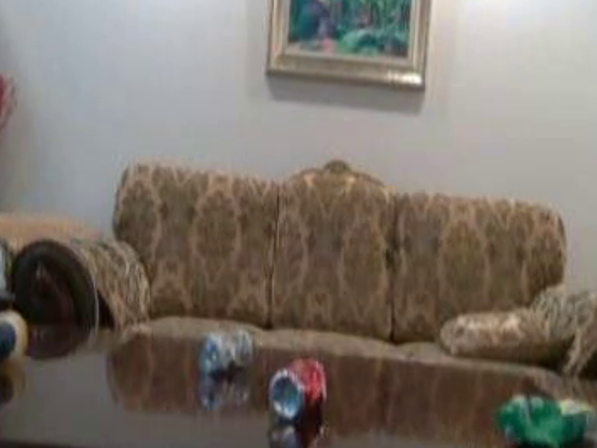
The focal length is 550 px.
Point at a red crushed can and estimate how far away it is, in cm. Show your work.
Pixel: (298, 385)
Opposite edges: (269, 390), (325, 390)
Apparent size = 325 - 269 = 56 px
Real size ≈ 8.7 cm
Distance from the camera = focal length · real size / apparent size = 550 · 8.7 / 56 = 85.4 cm
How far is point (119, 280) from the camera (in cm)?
215.0
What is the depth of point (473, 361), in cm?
190.2
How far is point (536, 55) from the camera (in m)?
2.735
